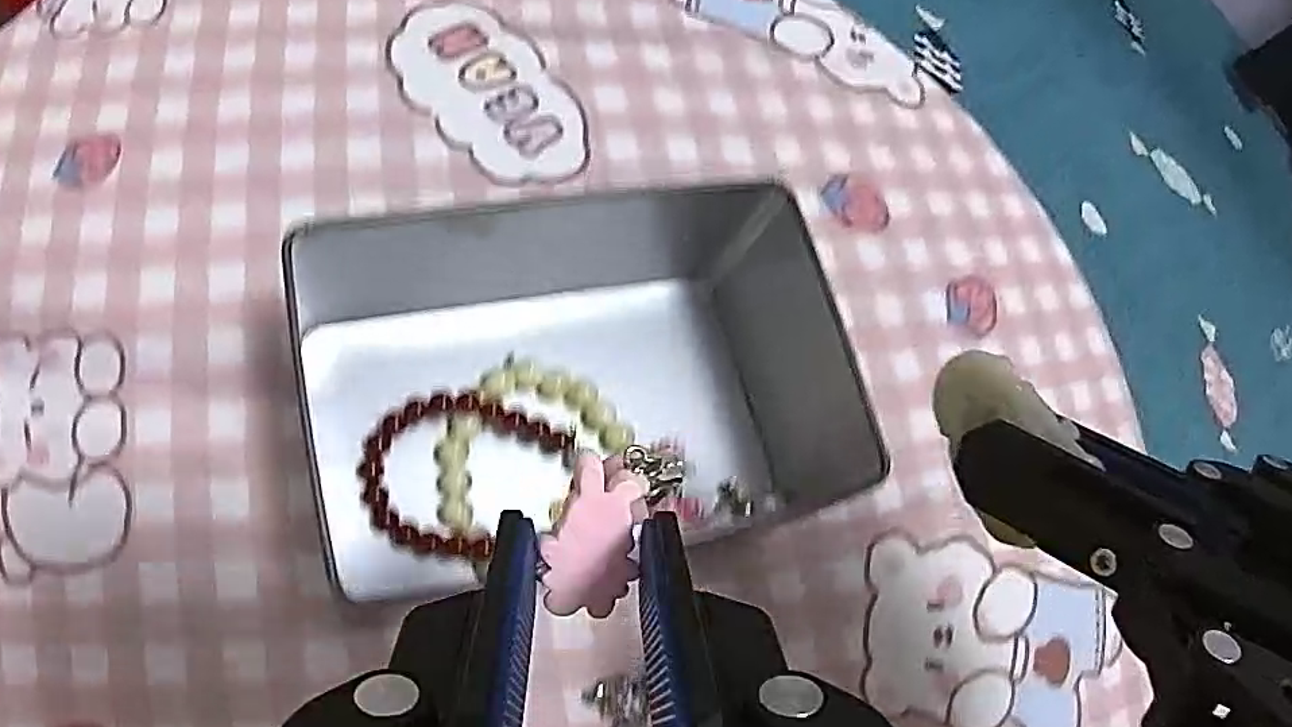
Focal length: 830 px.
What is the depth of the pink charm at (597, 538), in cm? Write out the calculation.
Physical size ≈ 2.4 cm
Edge pixels: (567, 615), (626, 470)
Apparent size = √((626 - 567)² + (615 - 470)²) = 157 px
Distance from the camera = focal length × physical size / apparent size = 830 × 2.4 / 157 = 12.7 cm
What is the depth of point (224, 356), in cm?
24.2
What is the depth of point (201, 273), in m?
0.251
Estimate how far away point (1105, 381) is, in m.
0.329
